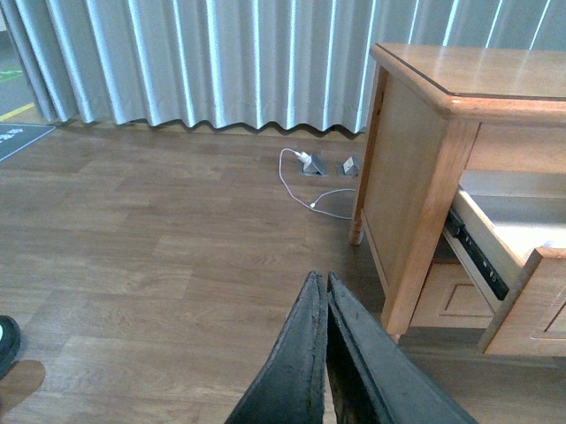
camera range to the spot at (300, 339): 73 mm
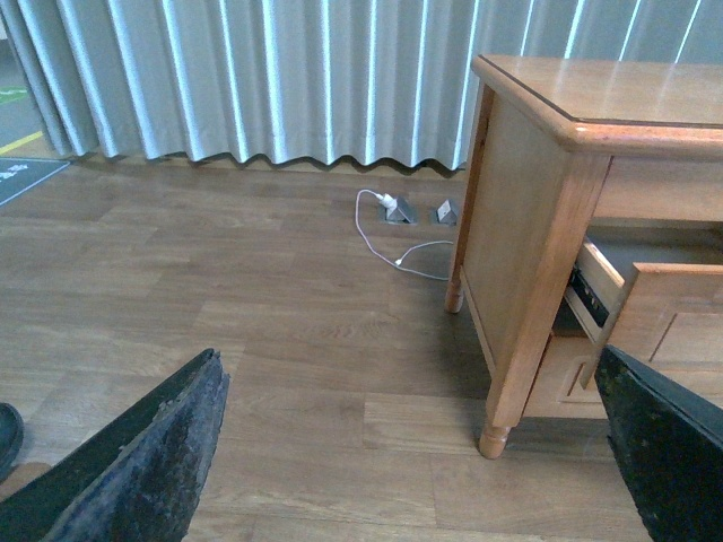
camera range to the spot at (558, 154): 434 mm
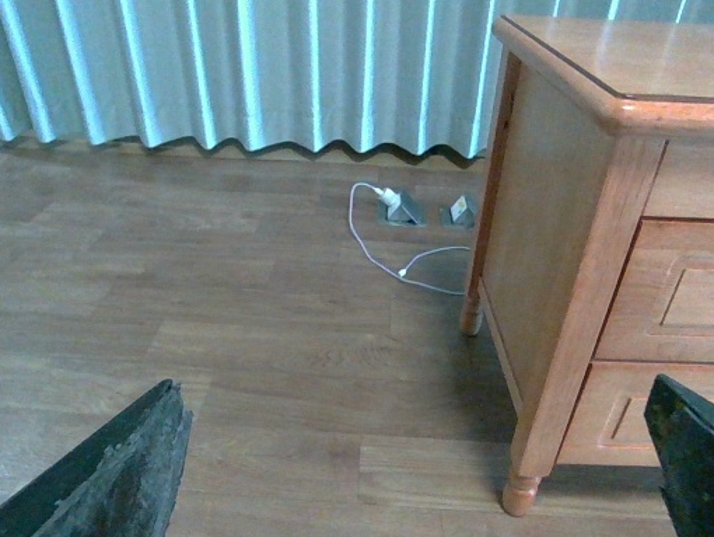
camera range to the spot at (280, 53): 1614 mm
